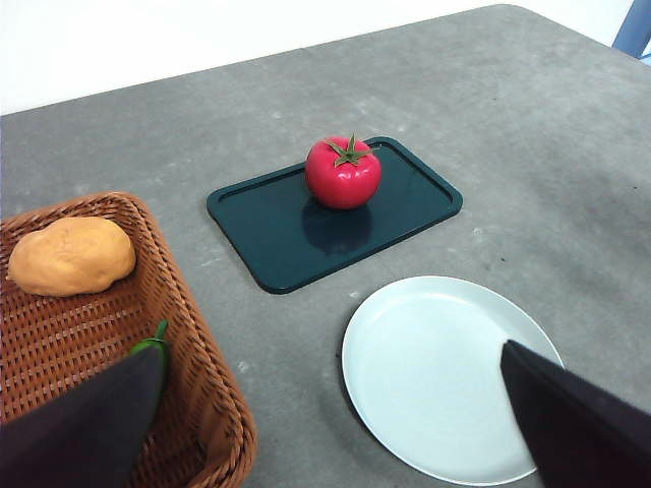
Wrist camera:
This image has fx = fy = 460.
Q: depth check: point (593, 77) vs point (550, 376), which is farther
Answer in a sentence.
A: Point (593, 77) lies farther out.
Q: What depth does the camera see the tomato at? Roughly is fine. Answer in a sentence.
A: The tomato sits about 480 millimeters away.
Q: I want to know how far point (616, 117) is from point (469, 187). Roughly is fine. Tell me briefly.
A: Somewhere around 337 millimeters.
